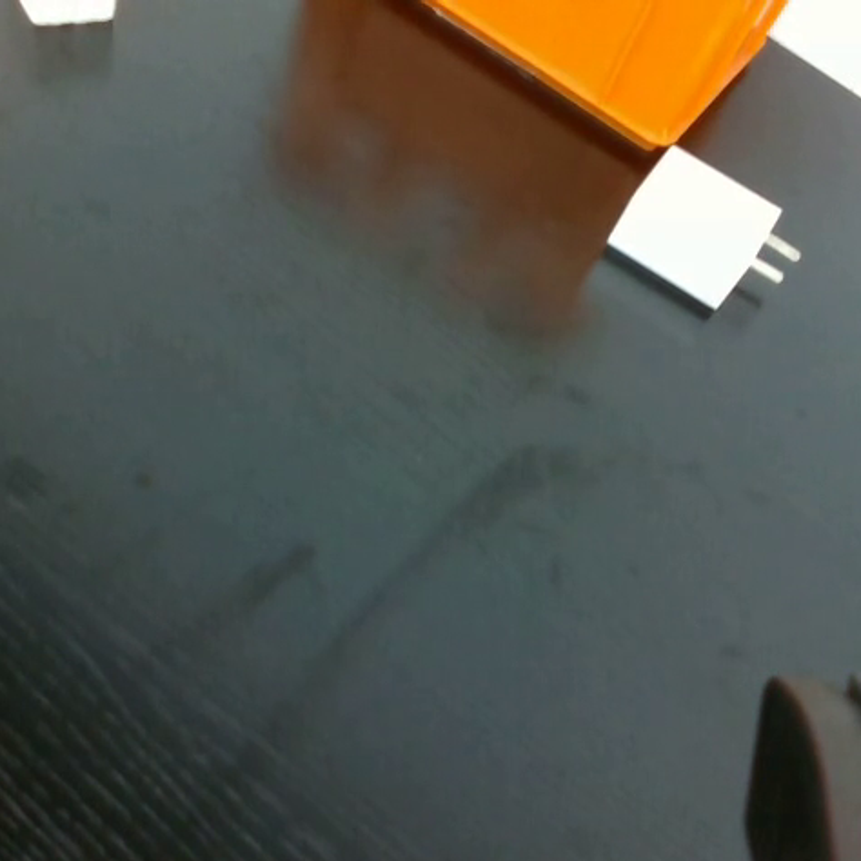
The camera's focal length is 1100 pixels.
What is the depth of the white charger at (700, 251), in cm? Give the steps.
Actual size: about 4.8 cm
Endpoints: (677, 288), (743, 186)
Size in pixels = sqrt((743 - 677)^2 + (288 - 186)^2) = 121 px
Distance from the camera = focal length * actual size / size in pixels = 1100 * 4.8 / 121 = 43.6 cm
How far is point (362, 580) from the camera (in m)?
0.34
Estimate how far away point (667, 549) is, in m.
0.38
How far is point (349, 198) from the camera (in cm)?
43.0
